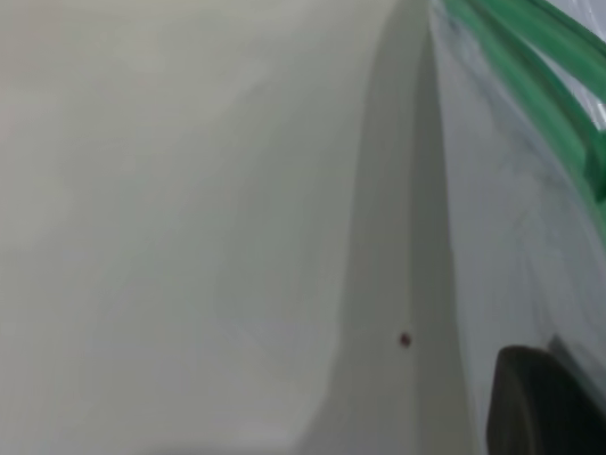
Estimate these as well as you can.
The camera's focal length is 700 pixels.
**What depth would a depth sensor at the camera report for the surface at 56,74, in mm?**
283

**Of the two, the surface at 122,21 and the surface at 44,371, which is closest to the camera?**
surface at 44,371

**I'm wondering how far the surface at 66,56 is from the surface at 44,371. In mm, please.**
129

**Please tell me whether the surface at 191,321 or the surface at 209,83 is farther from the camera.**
surface at 209,83

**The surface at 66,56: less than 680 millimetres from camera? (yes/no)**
yes

